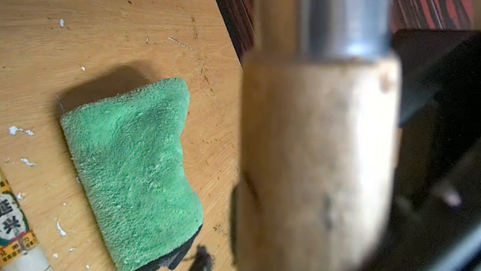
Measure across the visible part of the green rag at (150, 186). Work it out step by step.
Real span ~ 13.6 cm
Endpoints: (120, 95), (172, 251)
Apparent span = sqrt((172 - 120)**2 + (251 - 95)**2) = 164 px
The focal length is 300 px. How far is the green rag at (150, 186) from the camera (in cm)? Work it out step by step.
Distance from the camera = focal length * real span / apparent span = 300 * 13.6 / 164 = 24.9 cm
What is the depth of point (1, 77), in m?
0.231
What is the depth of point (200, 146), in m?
0.424
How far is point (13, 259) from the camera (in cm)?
18.8
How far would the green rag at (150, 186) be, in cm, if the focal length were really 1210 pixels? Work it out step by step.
Distance from the camera = focal length * real span / apparent span = 1210 * 13.6 / 164 = 100.3 cm
